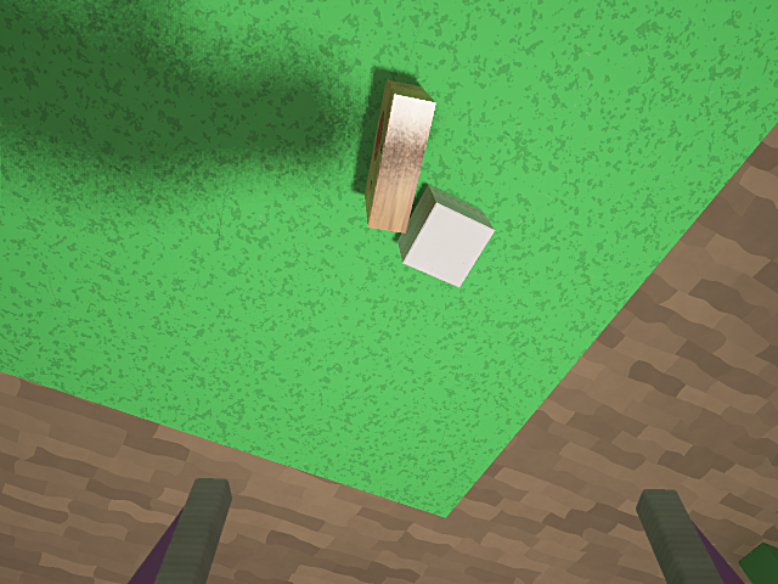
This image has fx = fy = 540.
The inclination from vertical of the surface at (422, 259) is 90°.
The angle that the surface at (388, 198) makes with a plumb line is 90°.
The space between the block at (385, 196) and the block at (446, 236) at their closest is 0.6 in.
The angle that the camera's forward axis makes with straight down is 29°.
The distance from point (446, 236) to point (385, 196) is 2.3 in.
